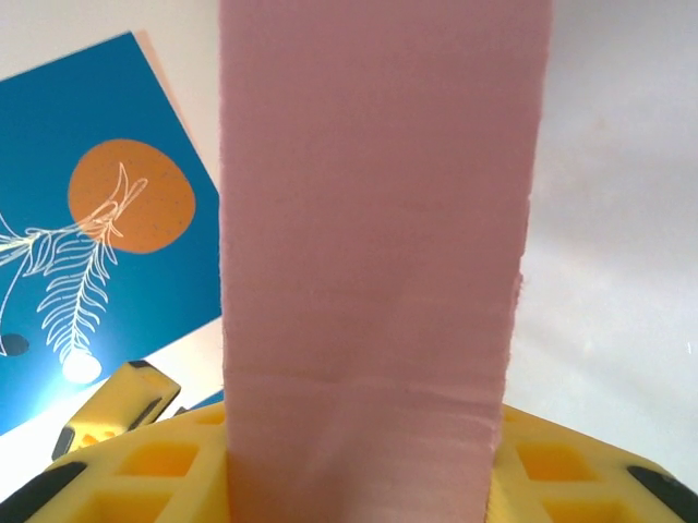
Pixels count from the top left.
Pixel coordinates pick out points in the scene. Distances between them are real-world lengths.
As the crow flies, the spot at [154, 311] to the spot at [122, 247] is 108 mm.
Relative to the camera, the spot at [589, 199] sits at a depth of 184 mm.
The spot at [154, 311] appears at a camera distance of 657 mm.
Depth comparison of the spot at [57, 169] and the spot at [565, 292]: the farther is the spot at [57, 169].
